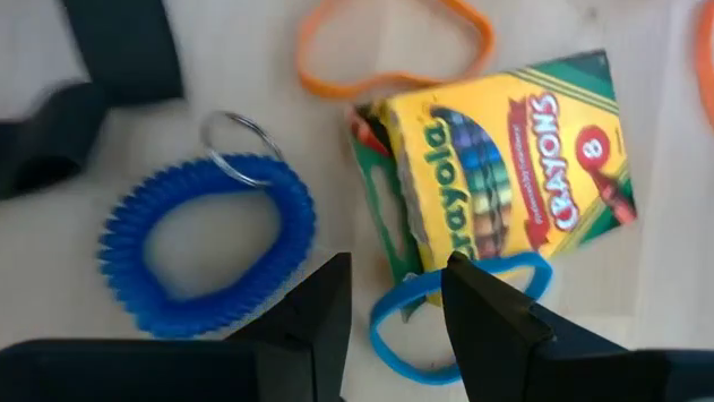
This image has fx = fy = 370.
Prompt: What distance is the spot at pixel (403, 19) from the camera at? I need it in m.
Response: 0.12 m.

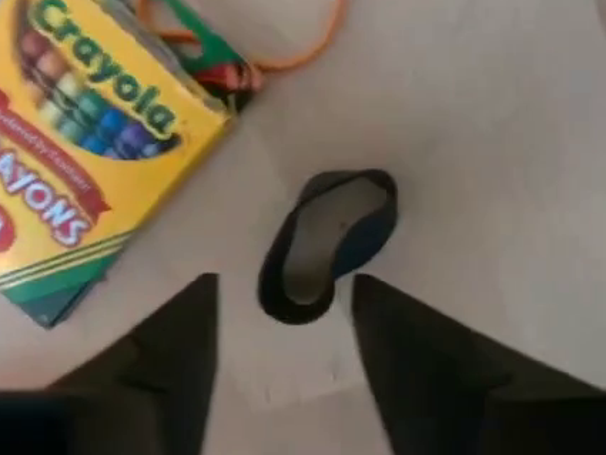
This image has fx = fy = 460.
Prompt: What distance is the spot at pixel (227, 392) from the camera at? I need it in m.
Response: 0.17 m.

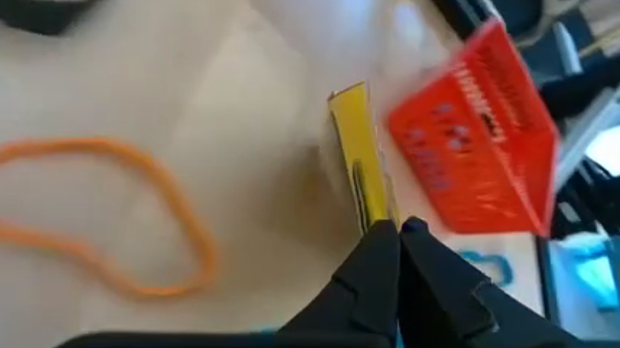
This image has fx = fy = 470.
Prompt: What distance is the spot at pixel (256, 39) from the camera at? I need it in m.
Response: 0.21 m.

